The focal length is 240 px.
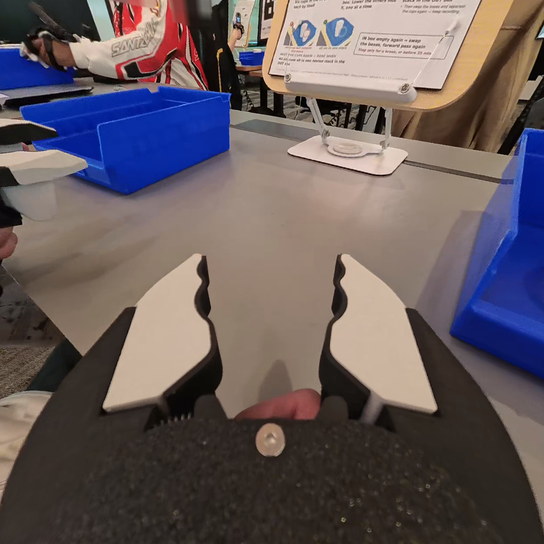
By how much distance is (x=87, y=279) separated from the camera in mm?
254

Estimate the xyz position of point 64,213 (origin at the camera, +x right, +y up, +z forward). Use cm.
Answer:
(-29.9, 8.4, 35.2)

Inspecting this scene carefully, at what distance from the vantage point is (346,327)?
0.263 feet

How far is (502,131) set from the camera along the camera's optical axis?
1.36m

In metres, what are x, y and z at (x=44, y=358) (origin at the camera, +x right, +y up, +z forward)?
(-0.907, -0.348, 0.970)

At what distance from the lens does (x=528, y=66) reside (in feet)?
3.85

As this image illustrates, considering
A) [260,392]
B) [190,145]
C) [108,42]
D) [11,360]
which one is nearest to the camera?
[260,392]

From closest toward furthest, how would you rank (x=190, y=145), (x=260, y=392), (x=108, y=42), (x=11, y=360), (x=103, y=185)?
(x=260, y=392), (x=103, y=185), (x=190, y=145), (x=108, y=42), (x=11, y=360)

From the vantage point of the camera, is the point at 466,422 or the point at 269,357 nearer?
the point at 466,422

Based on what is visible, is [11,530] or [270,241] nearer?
[11,530]

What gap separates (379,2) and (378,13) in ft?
0.04

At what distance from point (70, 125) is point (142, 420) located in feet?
1.97

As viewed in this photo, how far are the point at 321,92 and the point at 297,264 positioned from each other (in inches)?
12.66

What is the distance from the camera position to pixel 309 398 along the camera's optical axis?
0.16m

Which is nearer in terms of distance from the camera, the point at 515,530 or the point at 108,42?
the point at 515,530

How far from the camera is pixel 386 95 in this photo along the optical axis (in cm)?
35.2

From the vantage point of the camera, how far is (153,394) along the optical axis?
2.40 inches

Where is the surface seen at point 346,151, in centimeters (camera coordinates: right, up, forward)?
(15.8, 25.3, 51.1)

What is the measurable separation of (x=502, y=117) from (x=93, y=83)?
2.01 m

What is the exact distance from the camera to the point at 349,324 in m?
0.08

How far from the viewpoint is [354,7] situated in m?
0.36

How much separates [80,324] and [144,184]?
27.5 cm

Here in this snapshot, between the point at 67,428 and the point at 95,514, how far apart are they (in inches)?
0.89
